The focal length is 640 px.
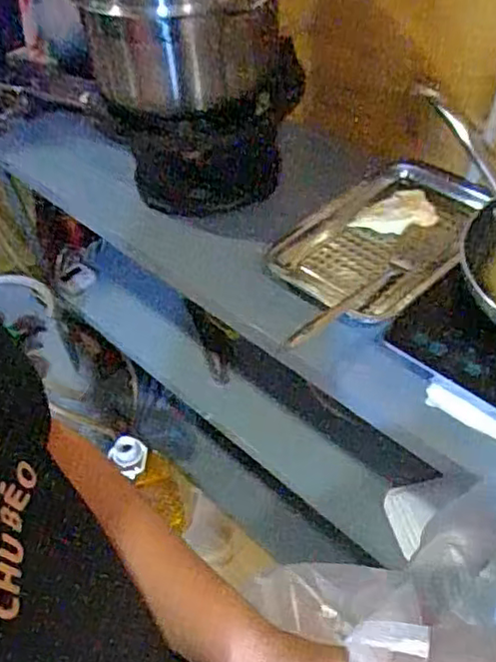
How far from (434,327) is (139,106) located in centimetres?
52.0

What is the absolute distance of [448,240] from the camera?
0.859 m

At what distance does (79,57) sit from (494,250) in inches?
30.35

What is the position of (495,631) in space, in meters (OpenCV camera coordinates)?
(0.201, 0.243, 0.499)

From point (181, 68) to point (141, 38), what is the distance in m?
0.058

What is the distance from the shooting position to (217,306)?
35.35 inches

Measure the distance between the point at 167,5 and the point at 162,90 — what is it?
0.133m

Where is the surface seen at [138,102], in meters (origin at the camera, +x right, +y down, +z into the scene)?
(-0.154, -0.318, 0.945)

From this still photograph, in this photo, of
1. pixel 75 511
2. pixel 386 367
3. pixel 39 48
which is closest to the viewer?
pixel 75 511

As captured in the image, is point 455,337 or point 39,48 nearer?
point 455,337

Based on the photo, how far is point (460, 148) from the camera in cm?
94.4

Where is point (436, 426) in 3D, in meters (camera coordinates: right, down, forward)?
(0.216, 0.111, 0.730)

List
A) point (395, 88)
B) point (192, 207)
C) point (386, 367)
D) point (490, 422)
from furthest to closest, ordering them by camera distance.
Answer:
point (192, 207) > point (395, 88) > point (386, 367) > point (490, 422)

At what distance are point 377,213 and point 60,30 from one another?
2.083 feet

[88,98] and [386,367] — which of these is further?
[88,98]

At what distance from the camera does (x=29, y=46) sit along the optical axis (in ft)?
3.946

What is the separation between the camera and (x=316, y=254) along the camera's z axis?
0.881 meters

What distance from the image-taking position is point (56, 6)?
1116 millimetres

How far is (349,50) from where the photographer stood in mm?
1012

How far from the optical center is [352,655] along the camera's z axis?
340mm

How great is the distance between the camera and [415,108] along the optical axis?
0.955 metres

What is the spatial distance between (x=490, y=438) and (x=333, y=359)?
8.30 inches

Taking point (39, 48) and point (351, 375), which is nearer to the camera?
point (351, 375)
